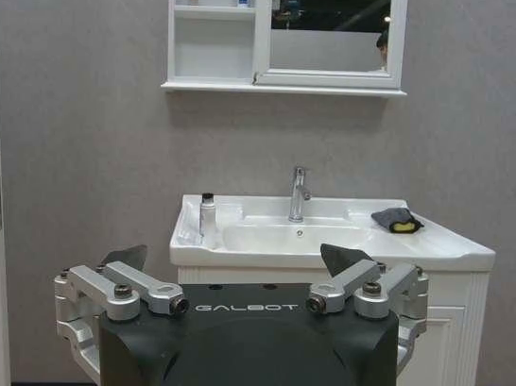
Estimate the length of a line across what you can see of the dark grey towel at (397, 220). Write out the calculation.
Physical span ≈ 13.2 cm
Opposite edges: (374, 220), (417, 220)
Apparent span = 417 − 374 = 43 px
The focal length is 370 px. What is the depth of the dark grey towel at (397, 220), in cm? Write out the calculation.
Distance = focal length × physical span / apparent span = 370 × 13.2 / 43 = 113.6 cm
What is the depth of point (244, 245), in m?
1.20
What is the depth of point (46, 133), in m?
1.30
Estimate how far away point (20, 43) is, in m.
1.26
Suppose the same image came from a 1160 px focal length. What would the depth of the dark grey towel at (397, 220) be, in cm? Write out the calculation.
Distance = focal length × physical span / apparent span = 1160 × 13.2 / 43 = 356.1 cm
